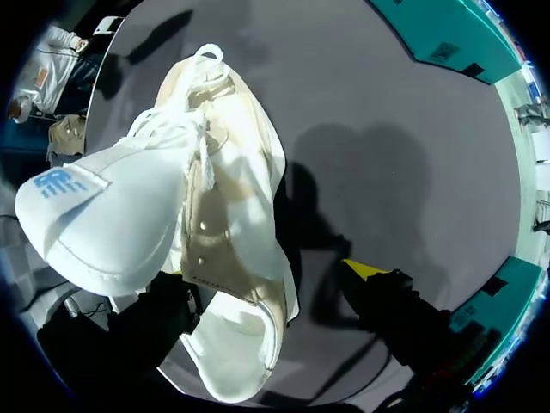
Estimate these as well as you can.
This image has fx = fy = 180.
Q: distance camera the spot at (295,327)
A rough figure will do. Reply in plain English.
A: Estimated at 17 cm.
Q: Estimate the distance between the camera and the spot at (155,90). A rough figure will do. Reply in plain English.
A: 18 cm, roughly.
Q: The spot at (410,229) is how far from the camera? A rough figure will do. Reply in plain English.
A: It's 16 cm away.
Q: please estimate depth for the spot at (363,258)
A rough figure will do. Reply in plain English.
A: The depth is 16 cm.
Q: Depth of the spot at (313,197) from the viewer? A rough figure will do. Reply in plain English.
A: It's roughly 17 cm from the lens.
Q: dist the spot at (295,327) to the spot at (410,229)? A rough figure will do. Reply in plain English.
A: About 17 cm, straight-line.
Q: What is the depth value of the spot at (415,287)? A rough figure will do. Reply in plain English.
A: It's about 16 cm away.
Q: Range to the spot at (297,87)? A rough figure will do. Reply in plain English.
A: The spot at (297,87) sits about 16 cm away.
